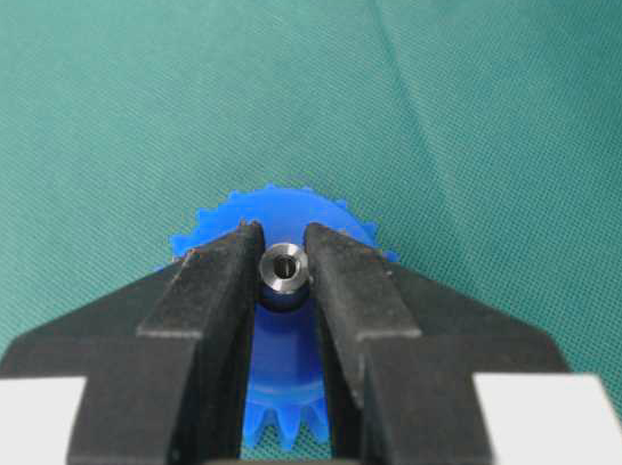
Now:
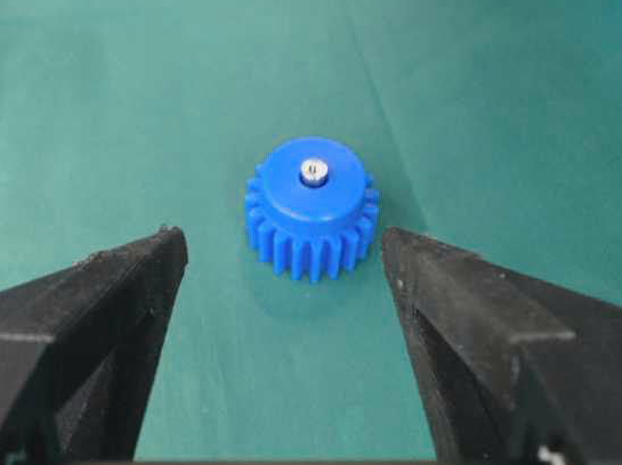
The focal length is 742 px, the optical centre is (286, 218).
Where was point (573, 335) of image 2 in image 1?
on the gripper
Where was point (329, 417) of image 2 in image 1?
out of view
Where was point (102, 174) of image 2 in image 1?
out of view
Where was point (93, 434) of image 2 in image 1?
on the gripper
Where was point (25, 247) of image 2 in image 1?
out of view
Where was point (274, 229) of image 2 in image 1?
hidden
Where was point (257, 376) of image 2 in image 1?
out of view
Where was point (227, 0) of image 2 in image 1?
out of view
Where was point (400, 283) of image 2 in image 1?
on the gripper
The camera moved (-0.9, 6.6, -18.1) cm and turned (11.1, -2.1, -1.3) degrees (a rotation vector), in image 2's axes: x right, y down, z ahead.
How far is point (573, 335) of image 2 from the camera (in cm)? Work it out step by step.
In image 1: it moves with the camera, so can't triangulate
Depth ≈ 8.8 cm
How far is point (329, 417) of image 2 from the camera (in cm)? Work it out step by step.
In image 1: out of view, so can't triangulate
Depth ≈ 32.3 cm
